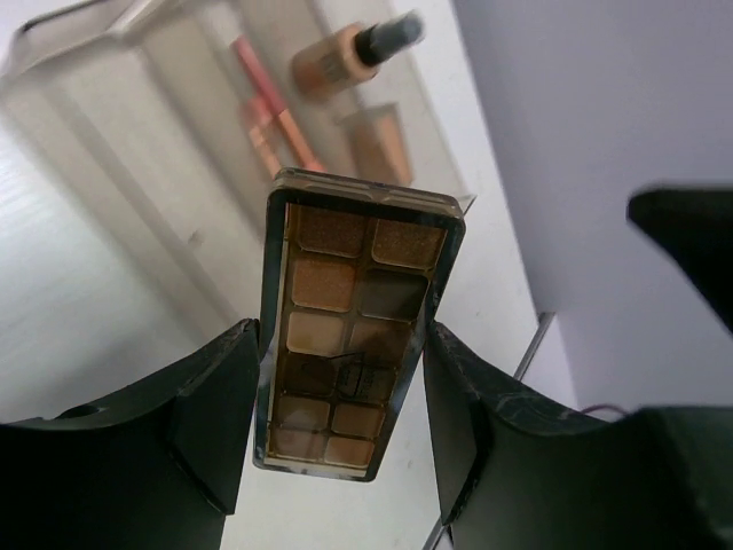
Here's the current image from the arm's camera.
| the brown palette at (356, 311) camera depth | 13.7 cm. |
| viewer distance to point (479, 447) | 7.7 cm. |
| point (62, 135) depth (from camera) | 21.7 cm. |
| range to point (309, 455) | 17.1 cm. |
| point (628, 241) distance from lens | 59.2 cm. |
